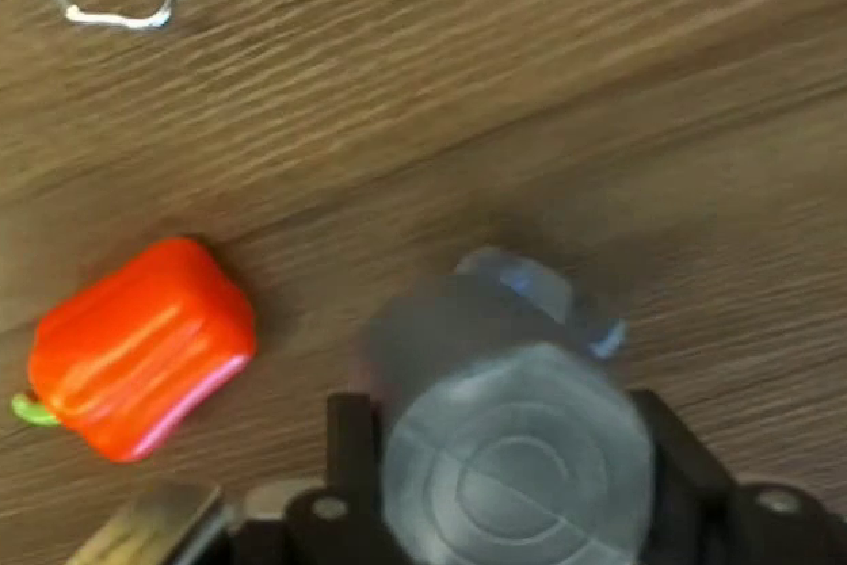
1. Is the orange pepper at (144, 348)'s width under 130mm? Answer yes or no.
yes
